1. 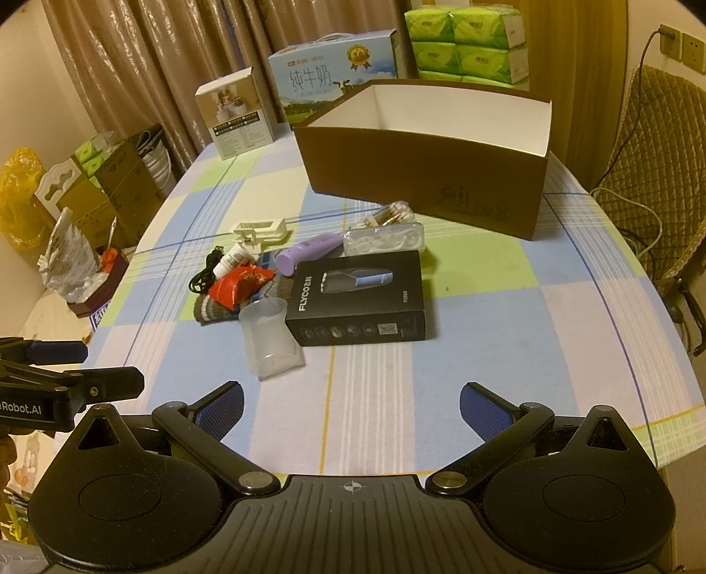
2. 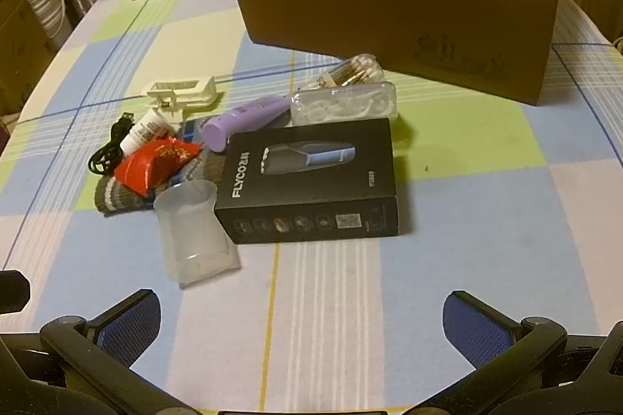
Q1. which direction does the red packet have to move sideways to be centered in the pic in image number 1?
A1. right

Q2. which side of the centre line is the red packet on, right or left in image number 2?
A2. left

